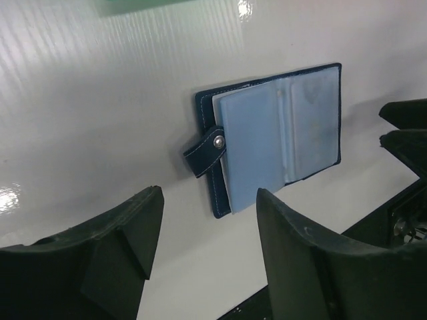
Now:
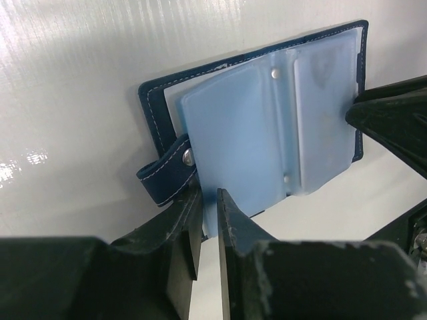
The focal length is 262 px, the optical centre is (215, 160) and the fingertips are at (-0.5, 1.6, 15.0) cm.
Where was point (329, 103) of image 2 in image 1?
[317, 115]
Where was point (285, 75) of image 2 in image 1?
[285, 94]
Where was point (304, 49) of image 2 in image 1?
[298, 78]
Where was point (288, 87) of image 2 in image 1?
[287, 102]
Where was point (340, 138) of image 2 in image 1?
[325, 140]
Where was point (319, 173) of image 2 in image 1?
[308, 165]
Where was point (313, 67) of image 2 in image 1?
[305, 90]
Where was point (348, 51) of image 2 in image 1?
[331, 79]
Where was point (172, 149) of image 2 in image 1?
[206, 134]
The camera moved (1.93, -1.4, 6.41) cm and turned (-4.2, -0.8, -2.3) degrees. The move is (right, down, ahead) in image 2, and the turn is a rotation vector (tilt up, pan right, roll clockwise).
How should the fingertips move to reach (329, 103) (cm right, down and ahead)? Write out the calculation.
In image 1: (317, 115)
Lens distortion: small
With the camera's turn undone = (317, 115) rotated by (4.2, 0.8, 2.3) degrees = (325, 99)
Disparity in x = 325 - 329 = -4 px, too small to triangulate
Depth by eye ~ 17.3 cm
Right of the camera = (x - centre x) * depth / focal length = (329 - 215) * 17.3 / 262 = 7.5 cm
Down from the camera = (y - centre y) * depth / focal length = (103 - 160) * 17.3 / 262 = -3.8 cm
Offset = (right, down, depth) - fingertips = (7.5, -3.8, 17.3) - (-0.5, 1.6, 15.0) = (8.0, -5.4, 2.3) cm
Between the fingers? no
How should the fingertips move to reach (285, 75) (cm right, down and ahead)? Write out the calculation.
In image 1: (285, 94)
Lens distortion: small
With the camera's turn undone = (285, 94) rotated by (4.2, 0.8, 2.3) degrees = (294, 76)
Disparity in x = 294 - 285 = 9 px, too small to triangulate
Depth by eye ~ 15.2 cm
Right of the camera = (x - centre x) * depth / focal length = (285 - 215) * 15.2 / 262 = 4.1 cm
Down from the camera = (y - centre y) * depth / focal length = (75 - 160) * 15.2 / 262 = -4.9 cm
Offset = (right, down, depth) - fingertips = (4.1, -4.9, 15.2) - (-0.5, 1.6, 15.0) = (4.6, -6.5, 0.2) cm
Between the fingers? no
